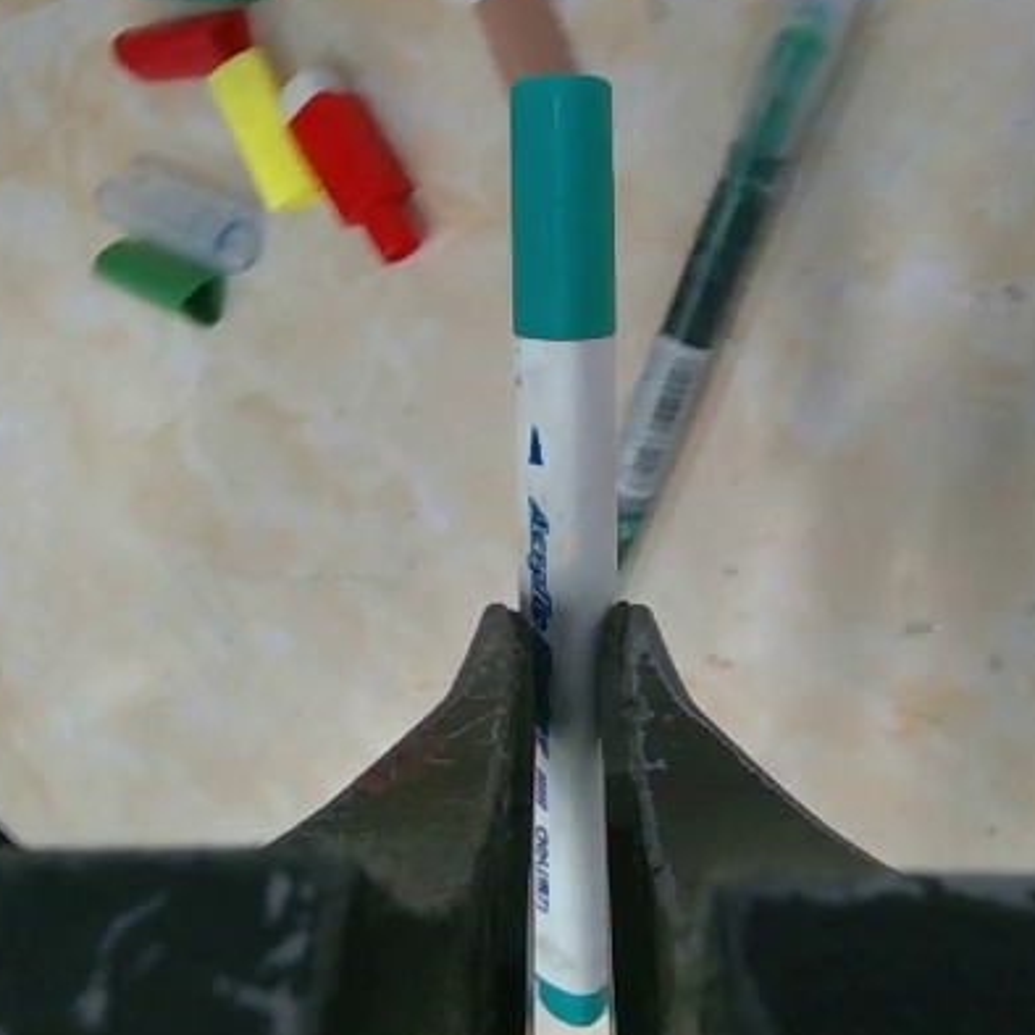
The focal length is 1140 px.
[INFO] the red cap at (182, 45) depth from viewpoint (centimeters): 23.2
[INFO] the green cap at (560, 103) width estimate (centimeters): 1.2
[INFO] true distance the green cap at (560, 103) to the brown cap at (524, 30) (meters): 0.078
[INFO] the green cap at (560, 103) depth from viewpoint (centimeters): 12.8
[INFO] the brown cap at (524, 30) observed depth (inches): 7.7
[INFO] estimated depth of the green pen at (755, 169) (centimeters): 18.4
